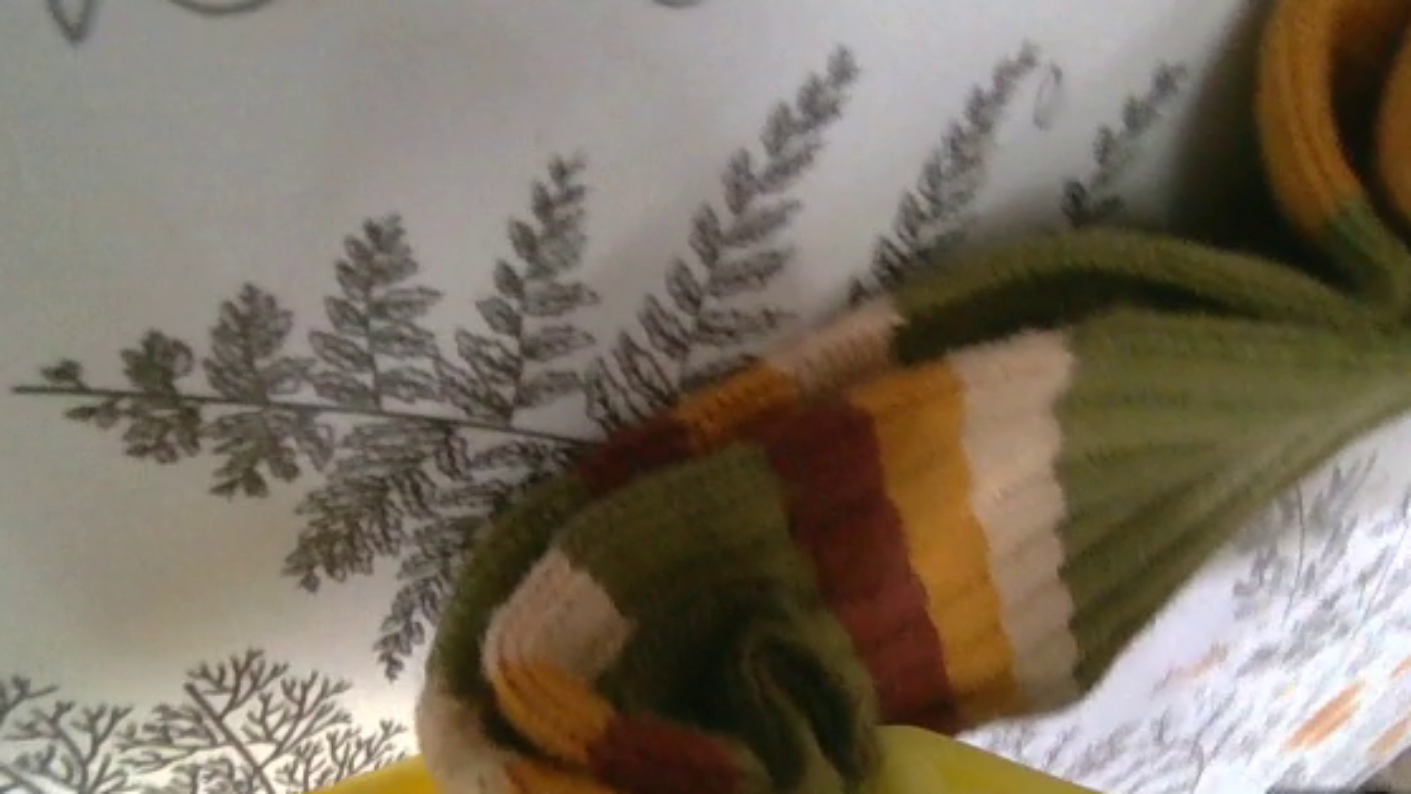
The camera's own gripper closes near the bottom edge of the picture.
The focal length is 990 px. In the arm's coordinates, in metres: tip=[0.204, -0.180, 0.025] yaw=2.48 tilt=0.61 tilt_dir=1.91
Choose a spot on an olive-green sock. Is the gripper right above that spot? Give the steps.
Olive-green sock: at (871, 494)
Going straight down, the gripper lands at: (695, 779)
Error right in the image ≈ 0.021 m
Error up in the image ≈ 0.023 m
Image right, in the arm's axes = (cos(yaw), sin(yaw)) = (cos(2.48), sin(2.48)) = (-0.789, 0.614)
Image up, in the arm's axes = (-sin(yaw), cos(yaw)) = (-0.614, -0.789)
Move = error right × image right + error up × image up = 0.021 × (-0.789, 0.614) + 0.023 × (-0.614, -0.789) = (-0.031, -0.005) m
Target = tip + move = (0.204, -0.180) + (-0.031, -0.005) = (0.173, -0.185) m
Length of the move = √((-0.031)² + (-0.005)²) = 0.031 m
Lined up (within 0.02 m)? 0.031 ≥ 0.02, so no
